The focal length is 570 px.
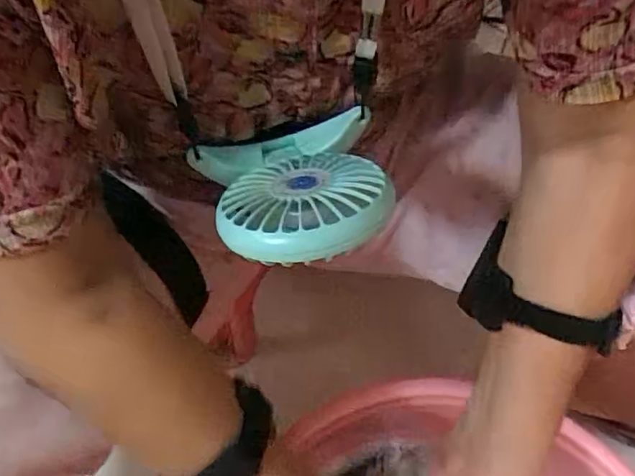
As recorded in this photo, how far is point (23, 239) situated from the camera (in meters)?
0.230

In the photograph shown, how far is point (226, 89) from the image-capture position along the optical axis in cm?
27.1

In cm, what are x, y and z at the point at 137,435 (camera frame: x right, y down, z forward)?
(-8.7, 9.6, 27.5)

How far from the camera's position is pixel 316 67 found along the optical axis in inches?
11.06

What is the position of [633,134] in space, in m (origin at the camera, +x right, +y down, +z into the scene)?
(0.156, -0.051, 0.285)

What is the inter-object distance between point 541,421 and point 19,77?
29.8 cm

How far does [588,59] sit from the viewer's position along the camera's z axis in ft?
0.845

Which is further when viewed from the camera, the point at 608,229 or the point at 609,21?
the point at 608,229

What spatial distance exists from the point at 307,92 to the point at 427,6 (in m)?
0.071

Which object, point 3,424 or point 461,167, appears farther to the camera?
point 461,167

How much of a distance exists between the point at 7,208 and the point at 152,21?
3.62 inches

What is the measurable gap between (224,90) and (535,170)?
0.179 metres

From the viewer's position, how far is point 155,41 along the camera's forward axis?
0.745 feet

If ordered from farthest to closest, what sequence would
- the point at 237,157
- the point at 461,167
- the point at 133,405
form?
the point at 461,167 > the point at 237,157 > the point at 133,405

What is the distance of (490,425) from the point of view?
0.325 m

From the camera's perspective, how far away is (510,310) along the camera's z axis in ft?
1.080

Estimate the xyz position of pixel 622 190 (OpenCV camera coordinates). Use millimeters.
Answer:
(155, -24, 293)

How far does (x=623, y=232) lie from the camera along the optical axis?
0.977 feet

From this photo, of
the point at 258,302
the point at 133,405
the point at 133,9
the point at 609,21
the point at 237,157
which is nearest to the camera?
the point at 133,9

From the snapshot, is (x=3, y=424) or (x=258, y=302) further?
(x=258, y=302)

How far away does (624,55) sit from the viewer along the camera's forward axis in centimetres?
25.3

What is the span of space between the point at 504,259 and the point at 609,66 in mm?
125

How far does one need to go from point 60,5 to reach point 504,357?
10.96 inches
